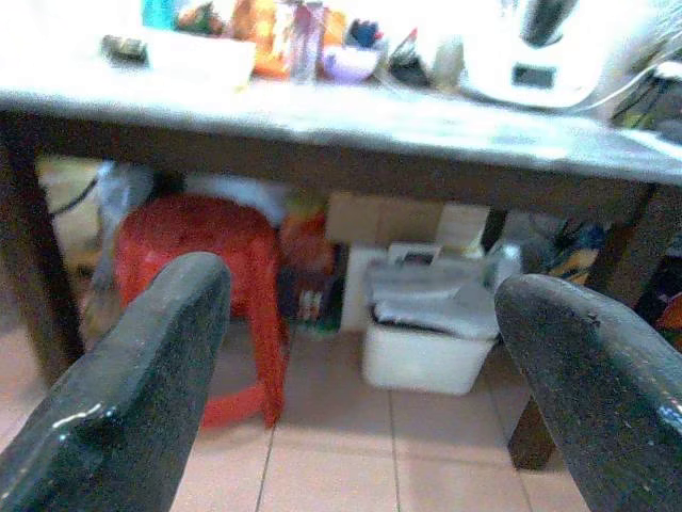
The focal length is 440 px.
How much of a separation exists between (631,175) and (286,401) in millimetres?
858

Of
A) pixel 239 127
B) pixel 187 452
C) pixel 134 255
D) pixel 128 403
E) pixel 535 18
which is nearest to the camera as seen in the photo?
pixel 128 403

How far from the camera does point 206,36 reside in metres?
1.006

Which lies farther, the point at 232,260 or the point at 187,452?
the point at 232,260

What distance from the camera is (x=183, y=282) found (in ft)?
0.269

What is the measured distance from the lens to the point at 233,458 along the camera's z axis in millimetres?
921

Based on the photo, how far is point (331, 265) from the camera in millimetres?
1246

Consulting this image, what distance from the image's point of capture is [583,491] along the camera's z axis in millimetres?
75

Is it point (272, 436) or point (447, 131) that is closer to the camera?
point (447, 131)

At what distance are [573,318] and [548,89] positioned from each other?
981mm

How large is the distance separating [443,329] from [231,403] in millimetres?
496

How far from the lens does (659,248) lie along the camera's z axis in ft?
2.201

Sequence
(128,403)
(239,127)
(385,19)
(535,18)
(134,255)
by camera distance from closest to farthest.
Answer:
(128,403)
(239,127)
(134,255)
(535,18)
(385,19)

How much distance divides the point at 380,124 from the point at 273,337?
19.16 inches

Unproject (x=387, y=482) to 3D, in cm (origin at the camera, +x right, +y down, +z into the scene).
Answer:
(8.7, 48.5, 90.9)

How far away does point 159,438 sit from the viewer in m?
0.066

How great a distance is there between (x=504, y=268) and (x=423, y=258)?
222 millimetres

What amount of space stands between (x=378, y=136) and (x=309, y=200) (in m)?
0.634

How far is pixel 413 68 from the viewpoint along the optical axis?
106.8 centimetres

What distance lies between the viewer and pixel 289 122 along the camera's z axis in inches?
23.28

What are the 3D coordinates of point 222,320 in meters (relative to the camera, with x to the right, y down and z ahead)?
(-0.028, 0.015, 0.097)

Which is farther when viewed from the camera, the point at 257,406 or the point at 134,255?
the point at 257,406

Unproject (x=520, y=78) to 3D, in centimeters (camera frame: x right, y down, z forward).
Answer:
(36.9, -37.0, 91.2)
